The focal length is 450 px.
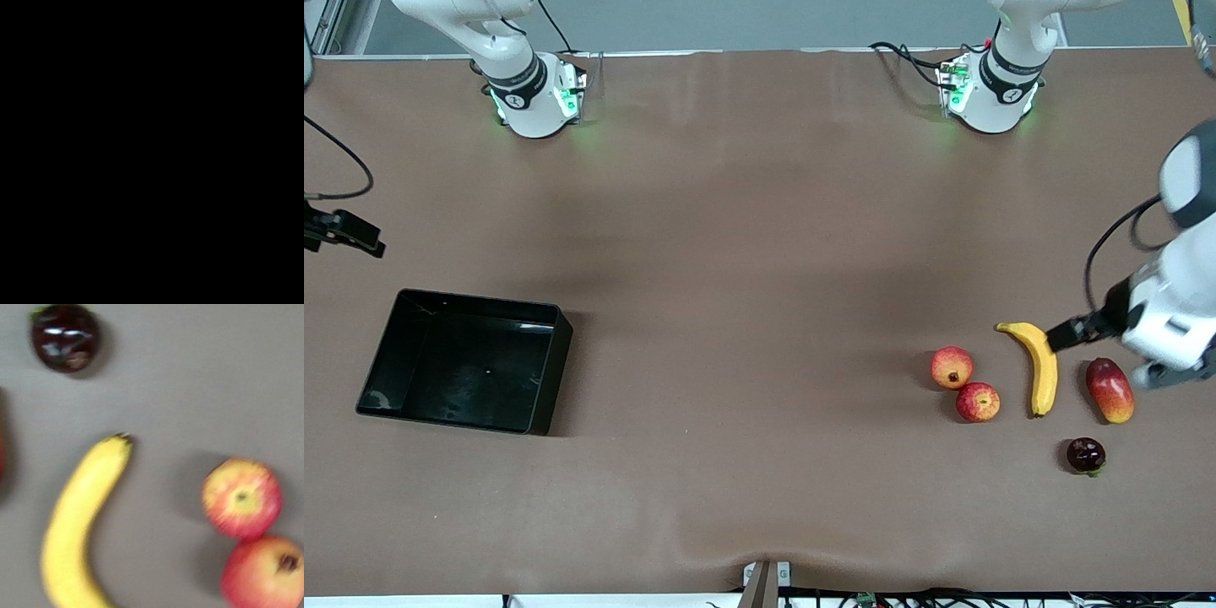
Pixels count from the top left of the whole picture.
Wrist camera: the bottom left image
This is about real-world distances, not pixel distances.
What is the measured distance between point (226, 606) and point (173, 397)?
216 millimetres

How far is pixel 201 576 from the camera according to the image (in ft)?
1.457

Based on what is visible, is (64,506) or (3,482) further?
(3,482)

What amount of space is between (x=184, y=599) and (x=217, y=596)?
33 mm

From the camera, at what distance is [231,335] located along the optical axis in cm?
43.0

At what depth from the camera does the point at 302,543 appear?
433 mm

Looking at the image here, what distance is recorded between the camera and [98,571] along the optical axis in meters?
0.453

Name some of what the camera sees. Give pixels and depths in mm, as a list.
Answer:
- apple (241,497): 374 mm
- dark nub (290,561): 366 mm
- dark purple fruit (66,337): 394 mm
- yellow banana (80,534): 418 mm

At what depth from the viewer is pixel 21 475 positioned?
1.492 ft

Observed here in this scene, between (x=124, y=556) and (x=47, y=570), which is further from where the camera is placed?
(x=124, y=556)

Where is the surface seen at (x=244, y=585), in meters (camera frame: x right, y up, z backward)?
(0.079, -0.111, -0.374)

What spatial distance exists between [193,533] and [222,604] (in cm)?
8.1

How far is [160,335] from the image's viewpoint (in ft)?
1.430

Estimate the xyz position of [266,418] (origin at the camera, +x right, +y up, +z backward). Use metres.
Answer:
(0.111, 0.036, -0.431)

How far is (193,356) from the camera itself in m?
0.434

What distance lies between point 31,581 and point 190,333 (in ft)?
0.951

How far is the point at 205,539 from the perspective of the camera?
1.450 feet
